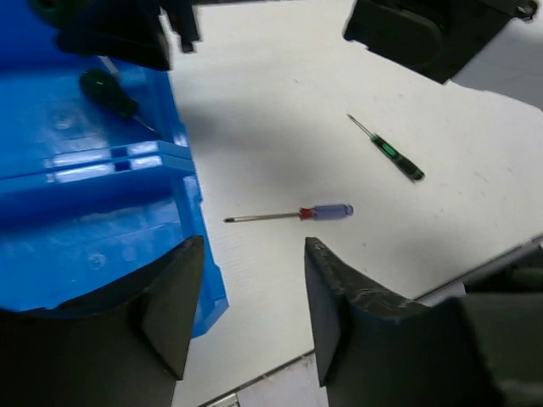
Operator: If the photo were flipped vertically, which side would the thin black-green screwdriver located at 413,173 be on, right or left?
Options: left | right
Robot: right
Operator: If the blue-handled screwdriver located at 323,212 and the thin black-green screwdriver located at 413,173 swapped places, which one would move rightward in the picture, the blue-handled screwdriver located at 323,212 or the thin black-green screwdriver located at 413,173?
Options: the blue-handled screwdriver | the thin black-green screwdriver
Robot: the blue-handled screwdriver
Operator: Would a sideways shift to the camera's left take the gripper toward or away from the blue-handled screwdriver located at 323,212?
Options: toward | away from
Robot: away from
